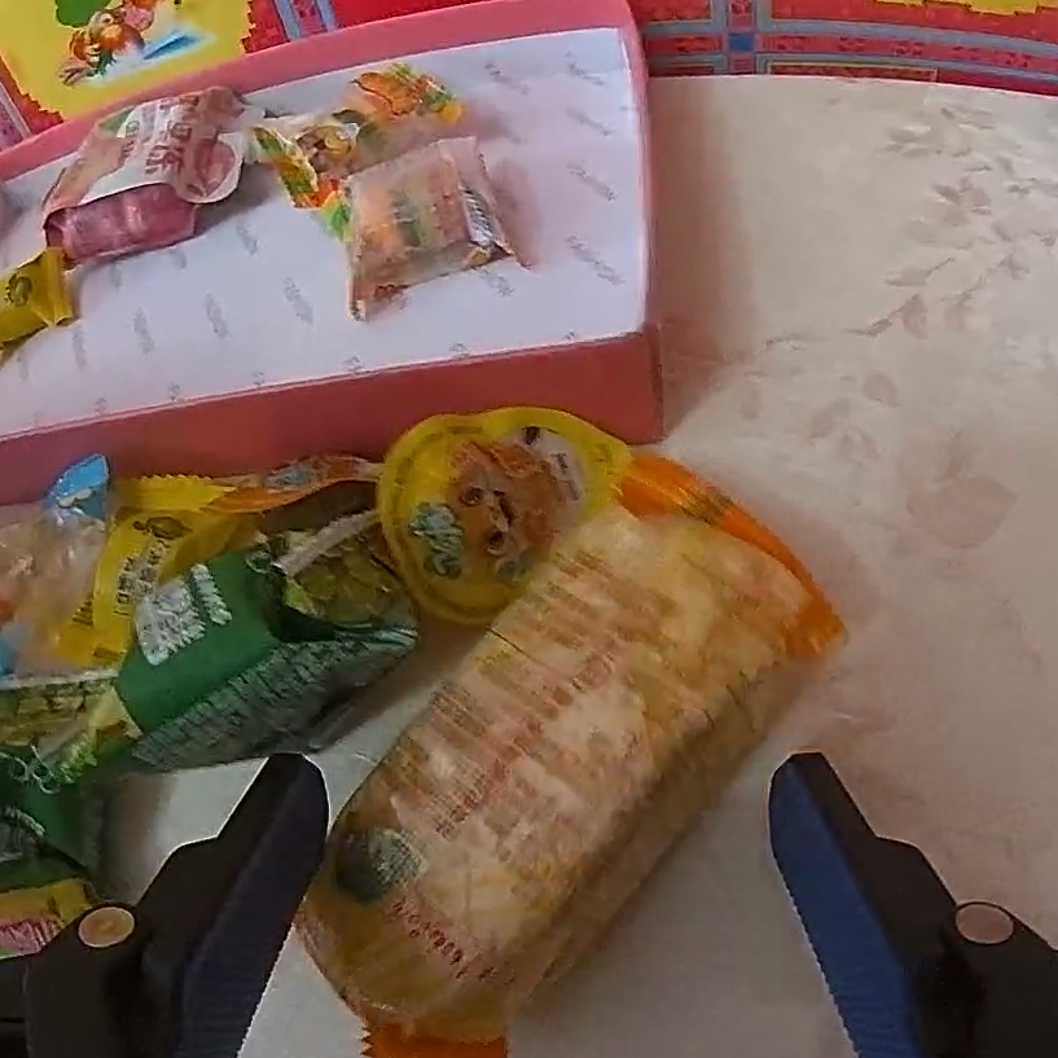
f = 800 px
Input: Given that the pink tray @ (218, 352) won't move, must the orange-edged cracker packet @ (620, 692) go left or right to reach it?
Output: left
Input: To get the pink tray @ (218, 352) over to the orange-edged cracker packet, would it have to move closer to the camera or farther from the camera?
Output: closer
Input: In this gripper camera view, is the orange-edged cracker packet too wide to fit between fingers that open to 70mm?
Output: no
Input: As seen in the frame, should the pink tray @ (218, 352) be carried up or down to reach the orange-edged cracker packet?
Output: down
